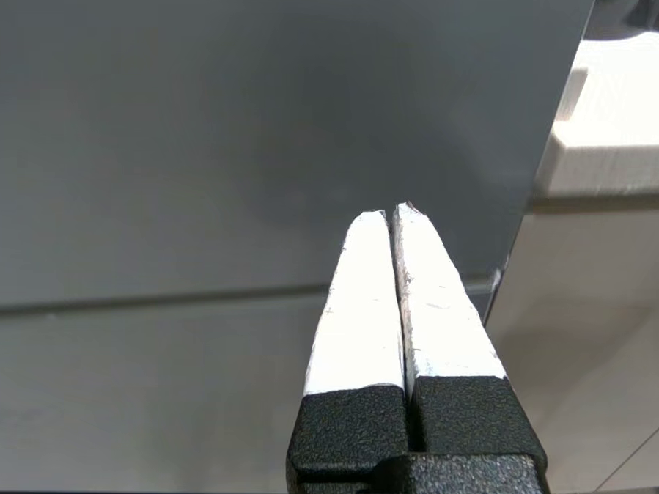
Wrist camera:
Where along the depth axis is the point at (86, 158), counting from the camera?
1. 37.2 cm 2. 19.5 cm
2. 19.5 cm
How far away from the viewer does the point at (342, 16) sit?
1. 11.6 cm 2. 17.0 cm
2. 17.0 cm
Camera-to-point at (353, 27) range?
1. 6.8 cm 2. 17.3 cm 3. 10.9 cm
2. 17.3 cm
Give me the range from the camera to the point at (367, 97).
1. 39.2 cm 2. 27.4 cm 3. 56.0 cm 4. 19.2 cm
4. 19.2 cm
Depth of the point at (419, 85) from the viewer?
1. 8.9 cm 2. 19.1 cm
2. 19.1 cm
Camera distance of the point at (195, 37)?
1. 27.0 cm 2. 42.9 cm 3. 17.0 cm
3. 17.0 cm
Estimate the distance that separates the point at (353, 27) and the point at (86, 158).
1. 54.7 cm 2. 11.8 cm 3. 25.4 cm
2. 11.8 cm
